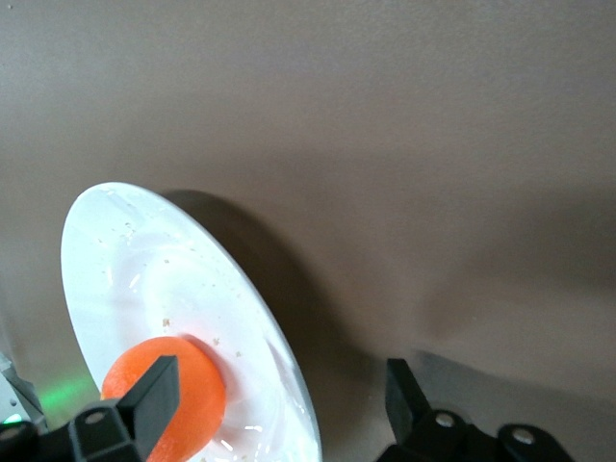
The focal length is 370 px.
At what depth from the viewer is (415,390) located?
0.123 metres

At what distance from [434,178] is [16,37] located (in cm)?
31.1

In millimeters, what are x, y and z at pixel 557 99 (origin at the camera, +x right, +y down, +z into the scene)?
(68, -37, 102)

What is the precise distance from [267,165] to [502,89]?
9.6cm

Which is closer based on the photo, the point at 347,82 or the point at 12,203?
the point at 347,82

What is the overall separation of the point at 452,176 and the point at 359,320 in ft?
0.242

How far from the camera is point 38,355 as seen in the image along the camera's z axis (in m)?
0.470

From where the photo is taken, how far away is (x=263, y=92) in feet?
0.513

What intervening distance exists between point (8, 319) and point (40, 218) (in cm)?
26.8

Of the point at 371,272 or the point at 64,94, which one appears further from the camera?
the point at 64,94

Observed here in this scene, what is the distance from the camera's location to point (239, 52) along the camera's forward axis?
0.157 metres

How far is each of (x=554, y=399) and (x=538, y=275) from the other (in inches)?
1.79

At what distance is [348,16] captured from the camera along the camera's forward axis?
0.417 ft

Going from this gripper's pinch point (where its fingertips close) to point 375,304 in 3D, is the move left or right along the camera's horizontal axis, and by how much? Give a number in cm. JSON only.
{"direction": "right", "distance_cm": 3.8}

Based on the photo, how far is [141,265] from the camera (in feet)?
0.746

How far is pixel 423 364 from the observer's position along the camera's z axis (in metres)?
0.151

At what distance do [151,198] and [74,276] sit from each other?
12.4 centimetres

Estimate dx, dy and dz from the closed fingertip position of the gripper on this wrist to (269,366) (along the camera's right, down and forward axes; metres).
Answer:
(-0.010, 0.008, 0.024)

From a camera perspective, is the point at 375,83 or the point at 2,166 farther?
the point at 2,166

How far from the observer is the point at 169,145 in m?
0.202

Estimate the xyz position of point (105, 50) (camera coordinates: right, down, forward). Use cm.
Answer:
(-11.7, -10.4, 21.0)

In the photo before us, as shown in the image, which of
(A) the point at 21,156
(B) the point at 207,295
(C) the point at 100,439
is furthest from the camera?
(A) the point at 21,156

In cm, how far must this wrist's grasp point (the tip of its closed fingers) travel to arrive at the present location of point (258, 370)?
3.7

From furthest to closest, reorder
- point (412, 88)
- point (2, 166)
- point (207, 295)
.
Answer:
1. point (2, 166)
2. point (207, 295)
3. point (412, 88)

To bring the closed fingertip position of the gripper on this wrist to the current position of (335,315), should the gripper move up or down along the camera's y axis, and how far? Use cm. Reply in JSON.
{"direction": "up", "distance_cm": 2.2}

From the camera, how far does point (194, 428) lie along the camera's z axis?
196mm

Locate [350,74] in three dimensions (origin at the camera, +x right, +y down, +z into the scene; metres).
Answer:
(0.014, -0.056, 0.133)
